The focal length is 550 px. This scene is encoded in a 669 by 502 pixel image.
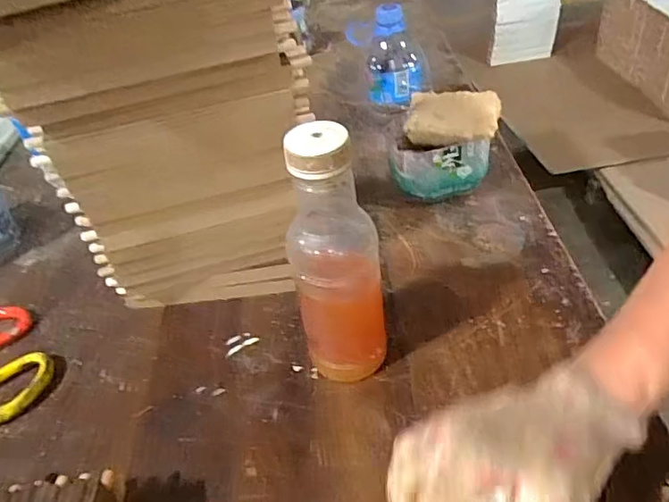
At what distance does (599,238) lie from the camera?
5.447 ft

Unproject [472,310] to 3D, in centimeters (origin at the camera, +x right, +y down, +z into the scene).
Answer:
(12.2, 5.2, 48.6)

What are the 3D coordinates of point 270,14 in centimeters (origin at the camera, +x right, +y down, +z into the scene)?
(-4.2, -15.4, 36.1)

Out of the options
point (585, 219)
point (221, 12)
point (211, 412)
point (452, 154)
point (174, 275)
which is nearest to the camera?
point (221, 12)

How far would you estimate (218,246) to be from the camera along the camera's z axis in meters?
0.48

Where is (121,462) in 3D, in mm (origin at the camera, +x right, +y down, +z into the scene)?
(-157, 156, 409)

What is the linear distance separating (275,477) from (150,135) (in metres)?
0.26

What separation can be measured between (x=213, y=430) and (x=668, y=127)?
1.81 metres

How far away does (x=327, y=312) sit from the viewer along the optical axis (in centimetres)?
38.6

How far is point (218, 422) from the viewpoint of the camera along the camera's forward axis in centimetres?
42.8

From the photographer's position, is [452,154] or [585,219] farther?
[585,219]

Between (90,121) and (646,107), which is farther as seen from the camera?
(646,107)

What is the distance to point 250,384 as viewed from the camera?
0.45 meters

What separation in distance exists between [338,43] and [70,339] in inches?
24.59

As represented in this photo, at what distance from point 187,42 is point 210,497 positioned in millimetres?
305

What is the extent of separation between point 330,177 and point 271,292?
0.22 metres

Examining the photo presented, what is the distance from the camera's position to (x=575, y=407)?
0.954ft

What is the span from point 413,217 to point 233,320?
21.6 centimetres

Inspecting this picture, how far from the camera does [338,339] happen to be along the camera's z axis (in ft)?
1.34

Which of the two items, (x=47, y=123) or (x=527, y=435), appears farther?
(x=47, y=123)

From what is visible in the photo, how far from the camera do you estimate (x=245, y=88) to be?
393 mm

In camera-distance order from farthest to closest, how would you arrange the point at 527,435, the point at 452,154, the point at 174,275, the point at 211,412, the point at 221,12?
the point at 452,154 > the point at 174,275 > the point at 211,412 > the point at 221,12 > the point at 527,435

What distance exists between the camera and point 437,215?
1.911 feet
